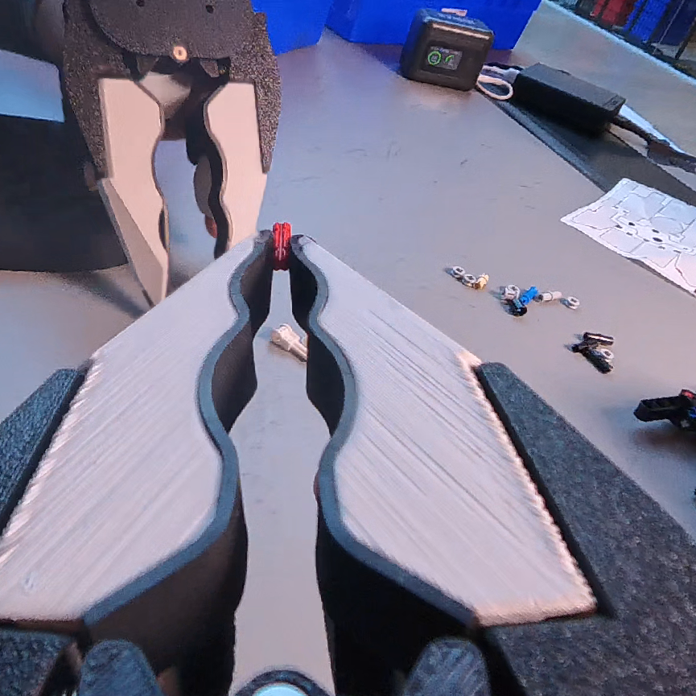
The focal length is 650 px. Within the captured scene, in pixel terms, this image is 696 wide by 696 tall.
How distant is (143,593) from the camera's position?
6.5 centimetres

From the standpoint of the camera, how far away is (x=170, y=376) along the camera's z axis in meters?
0.092

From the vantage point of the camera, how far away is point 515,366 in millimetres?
344

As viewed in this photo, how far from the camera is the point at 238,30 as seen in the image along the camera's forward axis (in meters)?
0.276

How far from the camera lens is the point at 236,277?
0.377 ft

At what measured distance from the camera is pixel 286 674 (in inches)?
7.44

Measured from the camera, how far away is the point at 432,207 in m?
0.452
